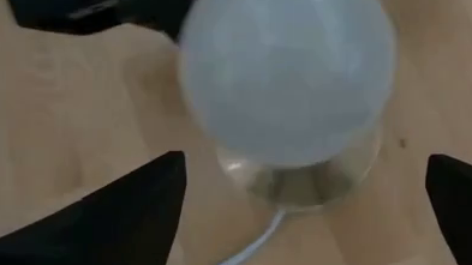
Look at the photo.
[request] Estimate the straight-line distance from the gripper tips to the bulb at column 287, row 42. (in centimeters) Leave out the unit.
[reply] 3.4
